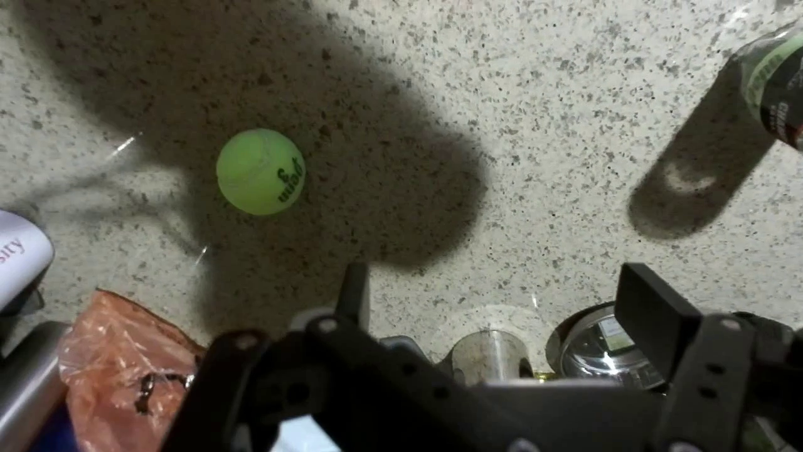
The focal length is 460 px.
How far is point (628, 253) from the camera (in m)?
0.439
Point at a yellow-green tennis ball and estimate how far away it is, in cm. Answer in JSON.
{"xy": [260, 161], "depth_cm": 33.5}
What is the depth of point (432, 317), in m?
0.502
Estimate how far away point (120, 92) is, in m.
0.366
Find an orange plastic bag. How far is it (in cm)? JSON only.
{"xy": [129, 356], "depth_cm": 47.0}
